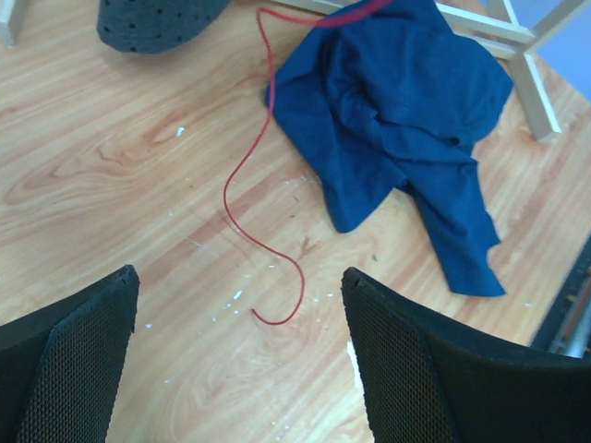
fingertips to the dark dotted cushion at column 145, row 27 under 50 centimeters? (Y/N)
Y
Lateral offset, tool tip to the blue cloth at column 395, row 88 in cm?
right: 14.2
Does the TCP fall short of the blue cloth after 60 centimeters along its heading? (Y/N)
N
